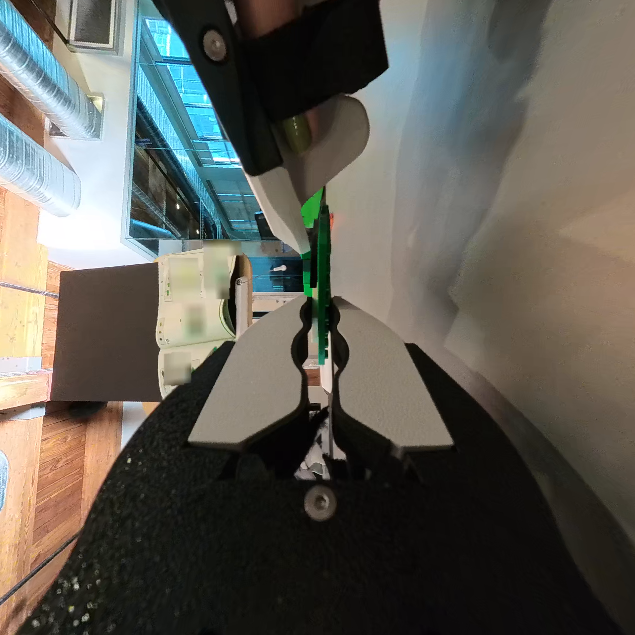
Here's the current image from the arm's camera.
Question: Tell me the distance between the camera and pixel 544,34.
1: 15 centimeters
2: 8 centimeters
3: 4 centimeters
4: 2 centimeters
Answer: 2

Question: How far apart are pixel 302,201 and the plate located at 323,261 in real space, point to point?
1: 3 centimeters
2: 4 centimeters
3: 2 centimeters
Answer: 2

Question: Taking the plate located at 323,261 as the reference, how far behind it is pixel 302,201 in depth?
1: 2 centimeters
2: 1 centimeter
Answer: 1

